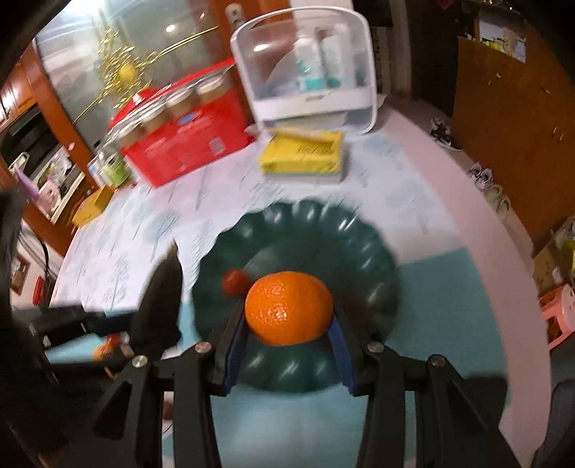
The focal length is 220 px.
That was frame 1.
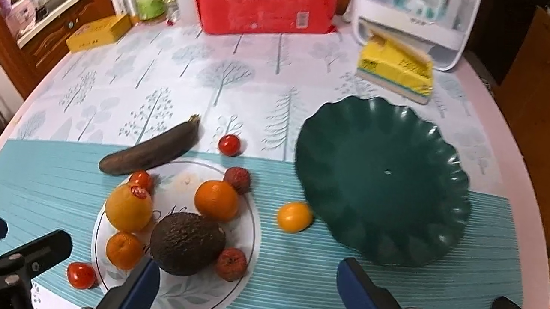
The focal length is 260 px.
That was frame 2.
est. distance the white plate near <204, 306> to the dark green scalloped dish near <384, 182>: 245 mm
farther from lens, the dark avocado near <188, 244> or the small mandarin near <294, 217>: the small mandarin
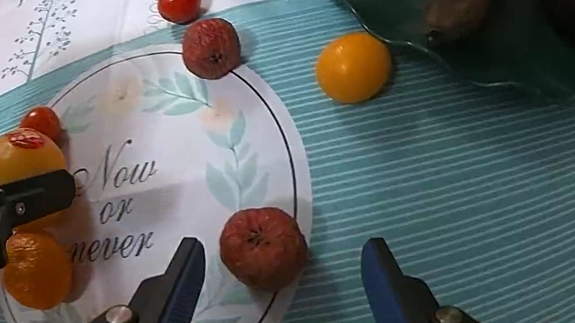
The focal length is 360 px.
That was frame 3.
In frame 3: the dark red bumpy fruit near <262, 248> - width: 32 mm
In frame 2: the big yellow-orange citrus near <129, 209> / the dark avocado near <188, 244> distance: 81 mm
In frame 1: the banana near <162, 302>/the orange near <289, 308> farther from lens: the banana
